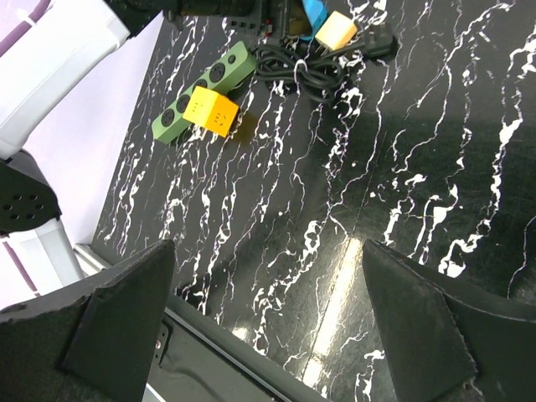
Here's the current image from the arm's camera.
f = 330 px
What distance lies between the yellow cube located at 209,110 and the tips of the gripper?
42.0cm
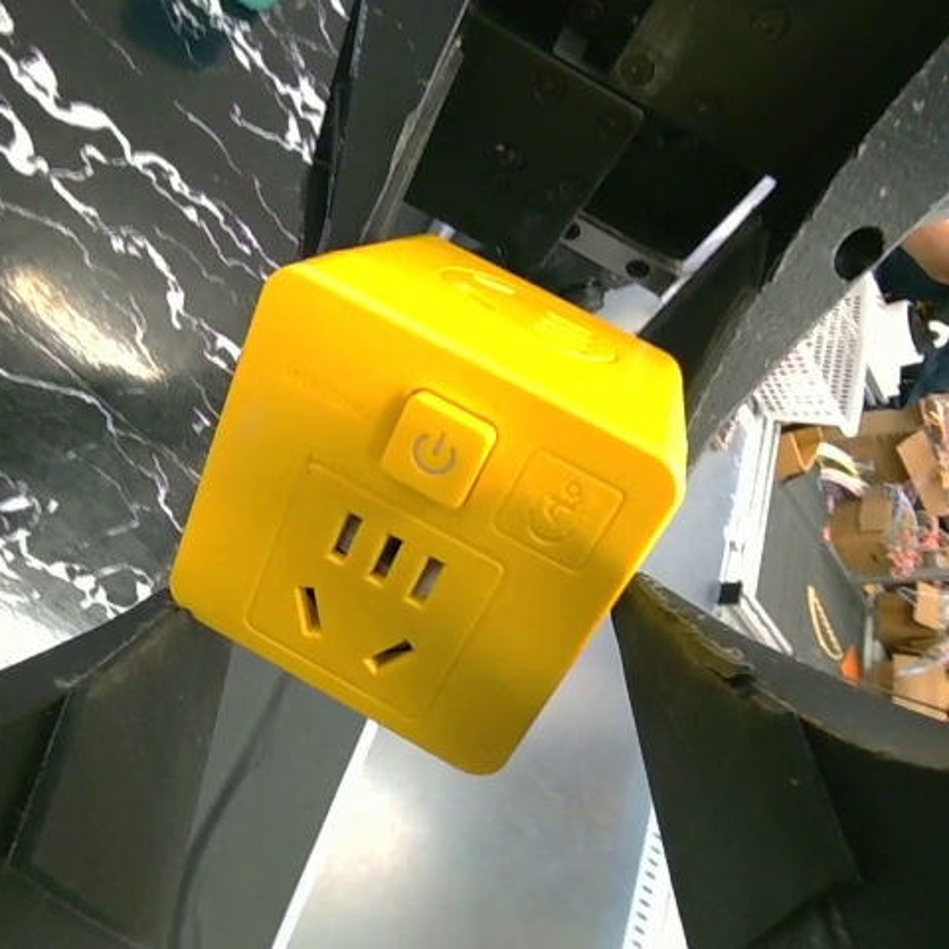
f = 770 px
What distance lies between the yellow cube adapter and the tips of the gripper?
5.8cm
